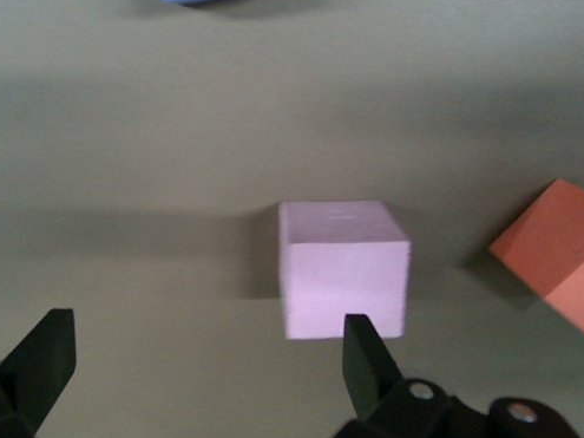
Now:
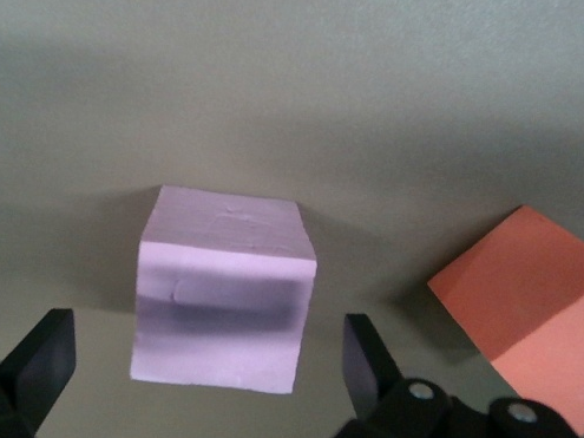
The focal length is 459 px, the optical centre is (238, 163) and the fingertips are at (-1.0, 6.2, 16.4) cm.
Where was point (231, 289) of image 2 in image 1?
[353, 269]
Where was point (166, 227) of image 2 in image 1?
[300, 232]
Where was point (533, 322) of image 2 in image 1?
[573, 265]
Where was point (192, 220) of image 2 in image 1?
[315, 224]
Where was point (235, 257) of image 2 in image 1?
[353, 247]
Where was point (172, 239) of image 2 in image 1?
[309, 239]
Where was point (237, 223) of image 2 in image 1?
[346, 222]
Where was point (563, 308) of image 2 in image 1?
out of view
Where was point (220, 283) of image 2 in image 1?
[345, 266]
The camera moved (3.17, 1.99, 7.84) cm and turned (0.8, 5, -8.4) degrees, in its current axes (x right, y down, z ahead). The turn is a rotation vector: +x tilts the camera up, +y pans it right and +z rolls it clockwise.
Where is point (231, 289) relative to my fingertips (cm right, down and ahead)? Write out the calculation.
Match in image 1: (353, 269)
Lens distortion: small
With the camera's turn undone = (353, 269) rotated by (-0.8, -5, 8.4) degrees = (295, 287)
Disparity in x = 295 − 231 = 64 px
Pixels from centre = 295 − 238 = 57 px
Depth = (focal length × move right − pixels from centre × move ahead) ÷ disparity = (459 × 3.17 − 57 × 7.84) ÷ 64 = (1455.03 − 446.88) ÷ 64 = 1008.15 ÷ 64 = 15.8 cm
Right of the camera = (x − centre x) × depth ÷ focal length = (231 − 238) × 15.8 ÷ 459 = -0.2 cm
Down from the camera = (y − centre y) × depth ÷ focal length = (289 − 163) × 15.8 ÷ 459 = 4.3 cm
From the fingertips = (right, down, depth) − fingertips = (-0.2, 4.3, 15.8) − (-1.0, 6.2, 16.4) = (0.8, -1.9, -0.6) cm
Is that point where the fingertips would close? no
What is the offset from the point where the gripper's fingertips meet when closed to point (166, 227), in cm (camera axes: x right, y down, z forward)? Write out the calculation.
Match in image 1: (300, 232)
Lens distortion: small
With the camera's turn undone = (300, 232) rotated by (-0.8, -5, 8.4) degrees = (249, 243)
Disparity in x = 249 − 166 = 83 px
Pixels from centre = 249 − 238 = 11 px
Depth = (focal length × move right − pixels from centre × move ahead) ÷ disparity = (459 × 3.17 − 11 × 7.84) ÷ 83 = (1455.03 − 86.24) ÷ 83 = 1368.79 ÷ 83 = 16.5 cm
Right of the camera = (x − centre x) × depth ÷ focal length = (166 − 238) × 16.5 ÷ 459 = -2.6 cm
Down from the camera = (y − centre y) × depth ÷ focal length = (227 − 163) × 16.5 ÷ 459 = 2.3 cm
From the fingertips = (right, down, depth) − fingertips = (-2.6, 2.3, 16.5) − (-1.0, 6.2, 16.4) = (-1.6, -3.9, 0.1) cm
Is that point where the fingertips would close? no
